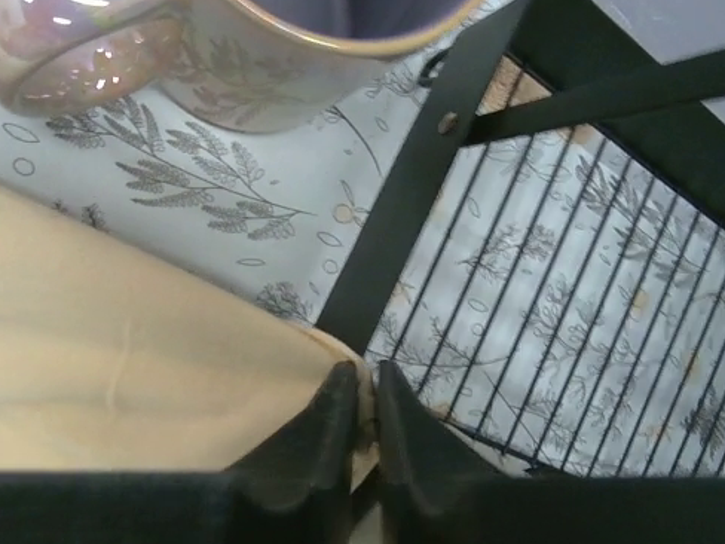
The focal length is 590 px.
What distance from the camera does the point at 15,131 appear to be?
202 mm

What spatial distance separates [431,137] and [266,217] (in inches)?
2.87

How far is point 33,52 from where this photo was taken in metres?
0.124

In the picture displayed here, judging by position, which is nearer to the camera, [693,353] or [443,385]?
[443,385]

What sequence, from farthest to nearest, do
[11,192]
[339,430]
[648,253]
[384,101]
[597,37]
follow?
1. [648,253]
2. [384,101]
3. [597,37]
4. [11,192]
5. [339,430]

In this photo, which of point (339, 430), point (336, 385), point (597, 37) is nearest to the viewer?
point (339, 430)

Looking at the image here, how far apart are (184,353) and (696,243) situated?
10.75 inches

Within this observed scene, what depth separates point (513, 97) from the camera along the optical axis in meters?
0.253

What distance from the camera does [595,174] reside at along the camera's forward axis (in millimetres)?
285

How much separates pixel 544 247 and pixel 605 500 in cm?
25.9

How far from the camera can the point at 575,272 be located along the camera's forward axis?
0.944ft

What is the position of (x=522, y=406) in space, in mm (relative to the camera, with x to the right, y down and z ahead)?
(77, 65, 278)

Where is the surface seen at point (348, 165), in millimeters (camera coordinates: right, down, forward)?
(-6, -44, 247)

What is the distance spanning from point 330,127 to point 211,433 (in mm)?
129

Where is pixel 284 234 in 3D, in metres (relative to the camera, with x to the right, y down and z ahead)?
(-0.031, -0.015, 0.239)

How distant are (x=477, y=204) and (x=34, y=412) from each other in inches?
7.57

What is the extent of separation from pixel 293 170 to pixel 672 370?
0.235m

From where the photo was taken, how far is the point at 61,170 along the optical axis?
0.208 meters

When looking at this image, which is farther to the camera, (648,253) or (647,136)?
(648,253)

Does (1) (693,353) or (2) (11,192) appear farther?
(1) (693,353)

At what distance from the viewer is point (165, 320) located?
19.3 cm

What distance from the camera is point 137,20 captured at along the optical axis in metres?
0.127

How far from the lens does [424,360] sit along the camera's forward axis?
260mm
